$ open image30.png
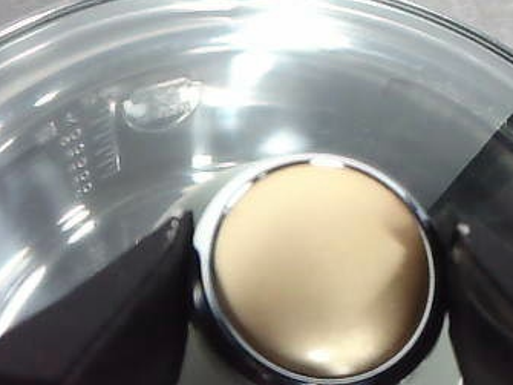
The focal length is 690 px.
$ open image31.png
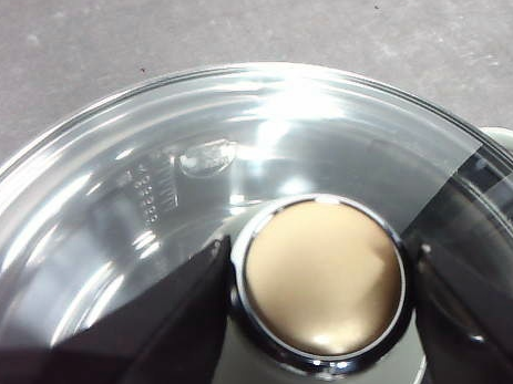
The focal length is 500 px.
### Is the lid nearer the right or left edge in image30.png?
Left

